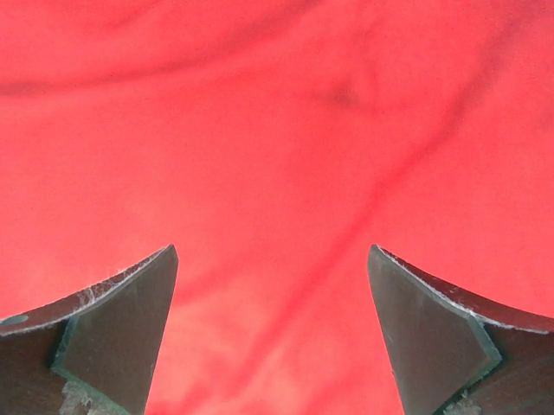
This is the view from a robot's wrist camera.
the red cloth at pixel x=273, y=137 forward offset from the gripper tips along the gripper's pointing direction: 119 mm
